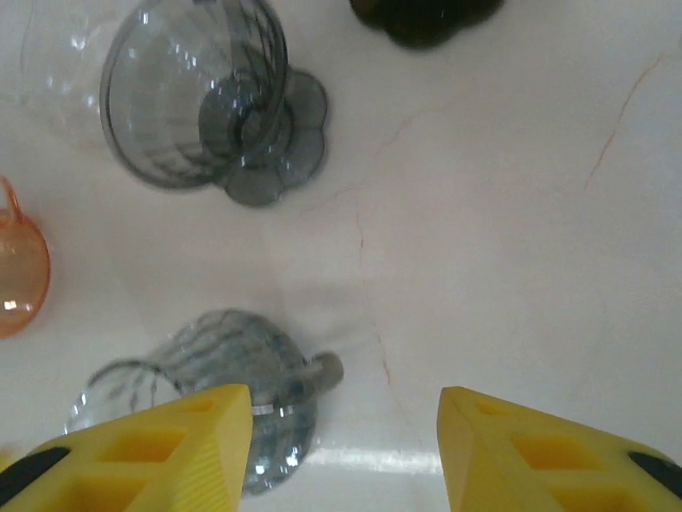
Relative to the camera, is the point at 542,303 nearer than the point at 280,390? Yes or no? No
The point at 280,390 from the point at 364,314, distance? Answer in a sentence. distance from the point at 280,390 to the point at 364,314 is roughly 8.5 centimeters
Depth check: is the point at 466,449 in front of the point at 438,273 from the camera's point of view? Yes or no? Yes
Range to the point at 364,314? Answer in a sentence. The point at 364,314 is at a depth of 24.8 centimeters.
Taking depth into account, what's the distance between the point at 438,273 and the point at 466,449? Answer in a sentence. A straight line from the point at 438,273 to the point at 466,449 would be 16.6 centimeters long.
